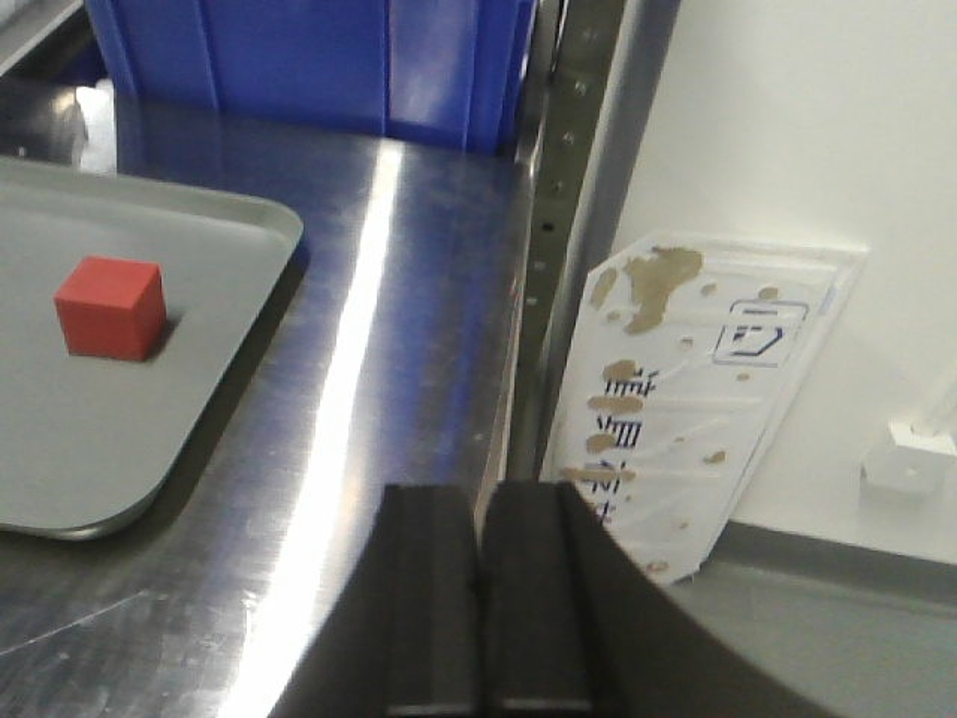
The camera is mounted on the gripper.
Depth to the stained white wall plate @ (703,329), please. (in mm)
Approximately 889mm
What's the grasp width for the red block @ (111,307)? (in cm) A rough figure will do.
Approximately 5cm
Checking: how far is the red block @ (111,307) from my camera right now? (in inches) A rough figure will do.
Approximately 13in
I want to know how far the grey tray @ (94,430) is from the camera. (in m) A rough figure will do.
Approximately 0.32m
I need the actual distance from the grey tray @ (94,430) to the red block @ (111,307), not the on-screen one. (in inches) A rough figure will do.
Approximately 2in
